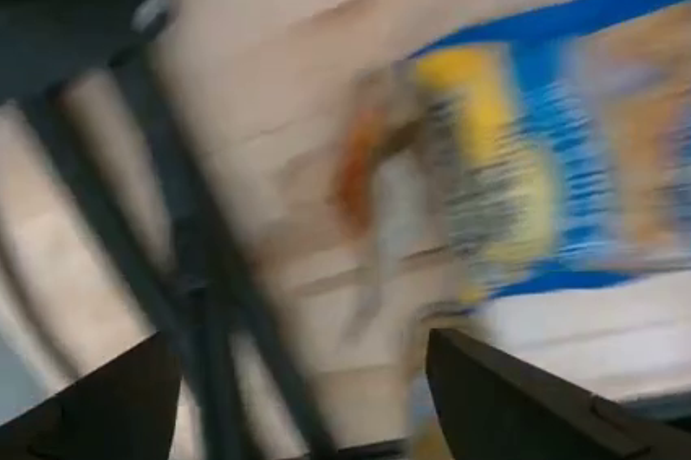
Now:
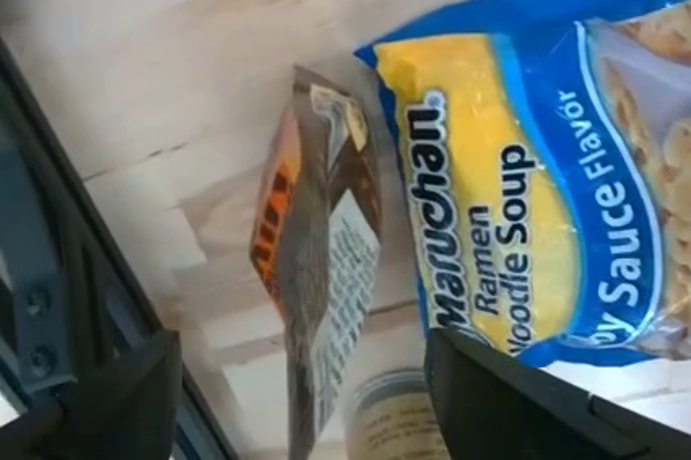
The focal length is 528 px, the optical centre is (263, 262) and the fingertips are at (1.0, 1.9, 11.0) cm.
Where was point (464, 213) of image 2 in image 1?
[468, 174]
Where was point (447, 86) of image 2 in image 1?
[459, 83]
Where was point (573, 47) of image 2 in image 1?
[551, 50]
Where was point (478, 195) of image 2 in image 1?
[479, 160]
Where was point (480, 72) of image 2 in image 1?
[482, 71]
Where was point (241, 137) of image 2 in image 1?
[318, 123]
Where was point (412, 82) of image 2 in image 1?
[434, 81]
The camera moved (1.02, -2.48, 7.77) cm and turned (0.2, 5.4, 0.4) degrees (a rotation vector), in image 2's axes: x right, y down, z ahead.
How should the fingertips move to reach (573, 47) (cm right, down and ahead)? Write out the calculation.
Same point in image 1: (551, 50)
Lens distortion: small
Corrected for the turn = (551, 50) rotated by (-0.2, -5.4, -0.4) degrees = (488, 60)
Shift in x = 488 - 573 = -85 px
Pixels from centre = 488 - 263 = 225 px
Depth = (focal length * move right - pixels from centre * move ahead) / shift = (528 * 1.02 - 225 * 7.77) / (-85) = (538.56 - 1748.25) / (-85) = -1209.69 / (-85) = 14.2 cm
Right of the camera = (x - centre x) * depth / focal length = (573 - 263) * 14.2 / 528 = 8.3 cm
Down from the camera = (y - centre y) * depth / focal length = (47 - 262) * 14.2 / 528 = -5.8 cm
Offset = (right, down, depth) - fingertips = (8.3, -5.8, 14.2) - (1.0, 1.9, 11.0) = (7.3, -7.7, 3.2) cm
If I closed now, would that point be between the fingertips? no
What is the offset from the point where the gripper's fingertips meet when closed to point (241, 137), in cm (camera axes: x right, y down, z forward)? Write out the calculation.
Same point in image 1: (318, 123)
Lens distortion: small
Corrected for the turn = (318, 123) rotated by (-0.2, -5.4, -0.4) degrees = (267, 125)
Shift in x = 267 - 241 = 26 px
Pixels from centre = 267 - 263 = 4 px
Depth = (focal length * move right - pixels from centre * move ahead) / shift = (528 * 1.02 - 4 * 7.77) / 26 = (538.56 - 31.08) / 26 = 507.48 / 26 = 19.5 cm
Right of the camera = (x - centre x) * depth / focal length = (241 - 263) * 19.5 / 528 = -0.8 cm
Down from the camera = (y - centre y) * depth / focal length = (137 - 262) * 19.5 / 528 = -4.6 cm
Offset = (right, down, depth) - fingertips = (-0.8, -4.6, 19.5) - (1.0, 1.9, 11.0) = (-1.8, -6.5, 8.5) cm
If I closed now, would that point be between the fingertips? no
